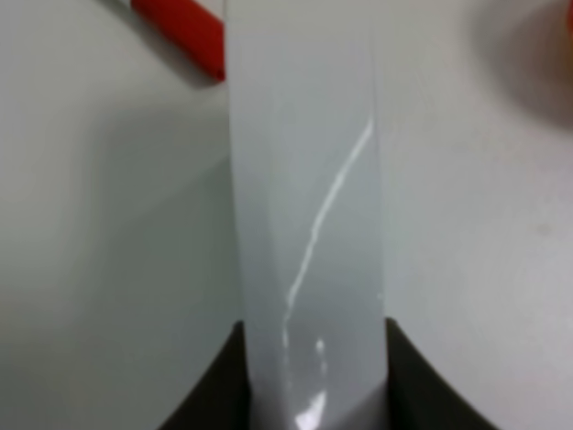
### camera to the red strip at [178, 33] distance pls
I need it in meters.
0.18 m or so.

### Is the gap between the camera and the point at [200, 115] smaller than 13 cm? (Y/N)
N.

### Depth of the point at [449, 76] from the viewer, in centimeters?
19 cm from the camera.

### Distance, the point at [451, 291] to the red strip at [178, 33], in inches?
Somewhere around 5 in.

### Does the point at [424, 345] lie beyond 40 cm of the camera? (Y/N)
N.

